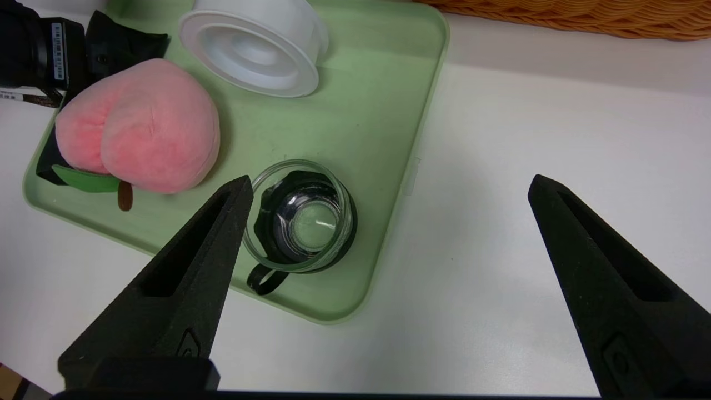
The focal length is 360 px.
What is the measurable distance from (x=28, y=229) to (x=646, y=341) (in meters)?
0.493

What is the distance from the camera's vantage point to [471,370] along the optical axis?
0.238 metres

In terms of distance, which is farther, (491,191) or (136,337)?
(491,191)

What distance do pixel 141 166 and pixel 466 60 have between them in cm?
26.2

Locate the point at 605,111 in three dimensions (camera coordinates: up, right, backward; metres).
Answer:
(0.065, 0.178, -0.256)

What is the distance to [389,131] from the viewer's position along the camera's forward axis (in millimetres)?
290

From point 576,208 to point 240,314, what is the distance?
0.260m

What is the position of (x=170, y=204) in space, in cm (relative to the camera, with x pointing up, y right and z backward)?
(-0.2, -17.0, -32.6)

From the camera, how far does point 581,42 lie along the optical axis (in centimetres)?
27.3

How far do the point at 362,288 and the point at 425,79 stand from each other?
17.4cm

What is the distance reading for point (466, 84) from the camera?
28.7cm

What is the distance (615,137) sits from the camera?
25.0 cm

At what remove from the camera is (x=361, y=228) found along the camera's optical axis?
277mm

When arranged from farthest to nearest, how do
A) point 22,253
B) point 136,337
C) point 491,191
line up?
1. point 22,253
2. point 491,191
3. point 136,337

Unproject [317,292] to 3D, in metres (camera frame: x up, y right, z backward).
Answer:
(-0.068, -0.031, -0.274)

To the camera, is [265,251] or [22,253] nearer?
[265,251]

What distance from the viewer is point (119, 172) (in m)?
0.258

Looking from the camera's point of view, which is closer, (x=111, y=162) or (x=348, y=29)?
(x=111, y=162)

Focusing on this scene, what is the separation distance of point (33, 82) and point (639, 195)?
45.9 cm

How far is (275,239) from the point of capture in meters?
0.268

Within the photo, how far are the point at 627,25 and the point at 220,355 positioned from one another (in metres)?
0.386

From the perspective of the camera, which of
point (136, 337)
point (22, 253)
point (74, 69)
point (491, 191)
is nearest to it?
point (136, 337)

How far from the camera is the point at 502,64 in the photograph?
284 mm
